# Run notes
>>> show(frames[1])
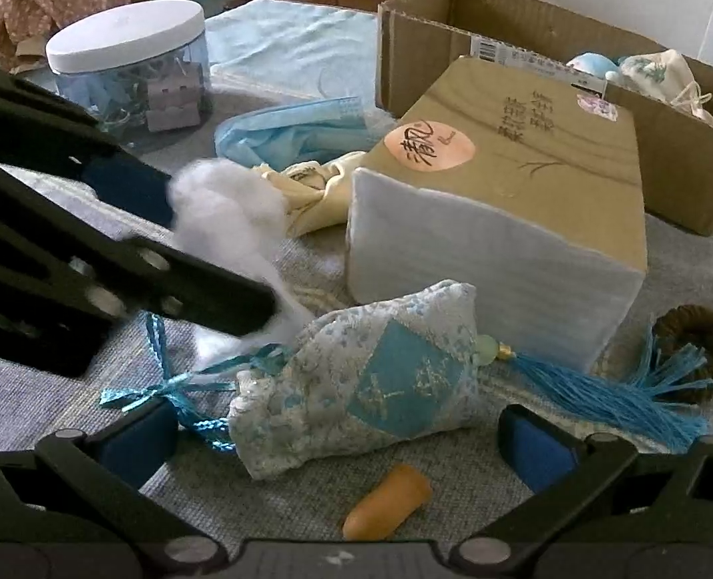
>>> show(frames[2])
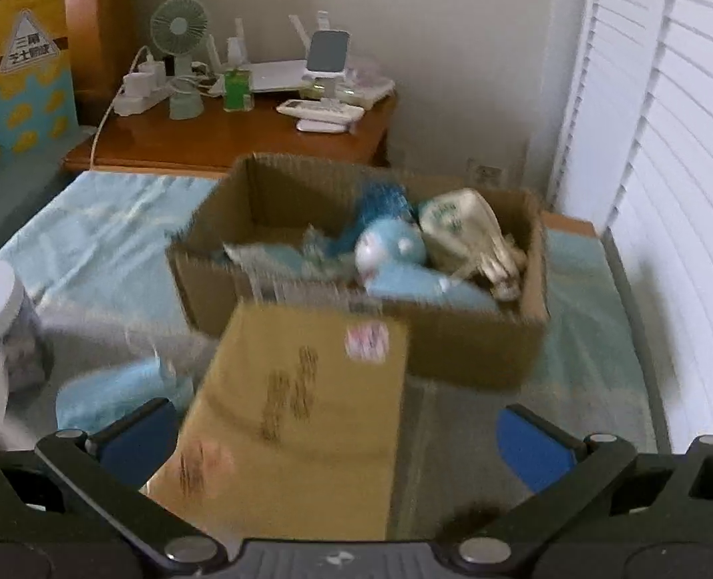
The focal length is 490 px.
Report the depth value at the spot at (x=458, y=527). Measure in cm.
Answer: 21.7 cm.
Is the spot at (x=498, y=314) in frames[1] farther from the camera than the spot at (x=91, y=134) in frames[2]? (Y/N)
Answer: N.
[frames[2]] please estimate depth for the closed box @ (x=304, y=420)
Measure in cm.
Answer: 21.0 cm.
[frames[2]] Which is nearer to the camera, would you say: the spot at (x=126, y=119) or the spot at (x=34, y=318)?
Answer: The spot at (x=34, y=318).
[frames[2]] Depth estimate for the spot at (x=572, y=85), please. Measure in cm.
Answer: 80.5 cm.
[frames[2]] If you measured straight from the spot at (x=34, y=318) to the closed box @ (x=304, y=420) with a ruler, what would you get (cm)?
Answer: 21.7 cm.
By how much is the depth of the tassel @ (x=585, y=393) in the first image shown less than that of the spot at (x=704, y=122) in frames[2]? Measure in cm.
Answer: 11.9 cm.
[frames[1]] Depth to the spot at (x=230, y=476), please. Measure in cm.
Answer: 13.8 cm.
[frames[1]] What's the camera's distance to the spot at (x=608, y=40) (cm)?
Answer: 30.4 cm.
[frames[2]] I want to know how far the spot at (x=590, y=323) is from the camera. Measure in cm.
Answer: 34.0 cm.
